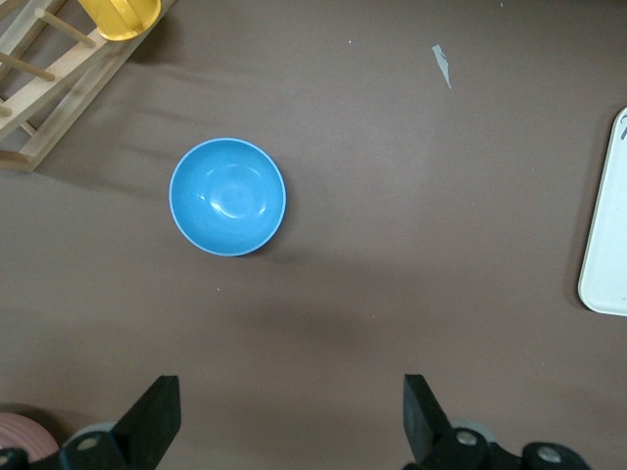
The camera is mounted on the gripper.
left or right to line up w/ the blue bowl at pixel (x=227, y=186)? Should be left.
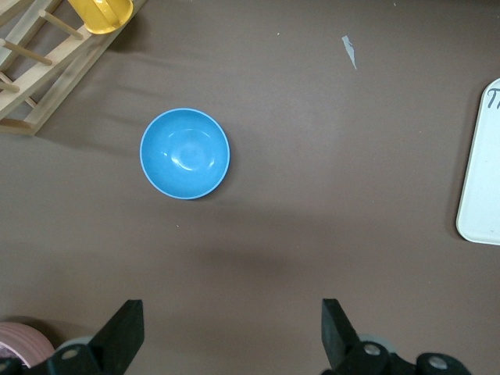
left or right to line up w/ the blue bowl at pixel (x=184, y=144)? Should be left.
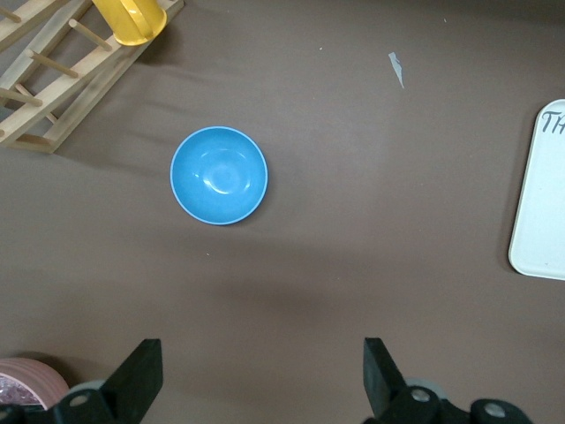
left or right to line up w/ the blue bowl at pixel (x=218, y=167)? Should be left.
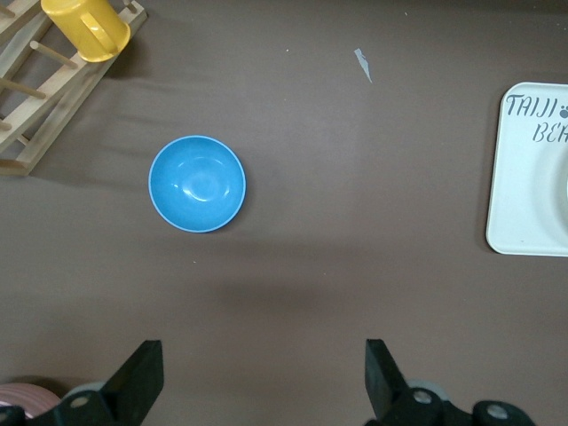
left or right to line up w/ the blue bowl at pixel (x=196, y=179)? Should be left.
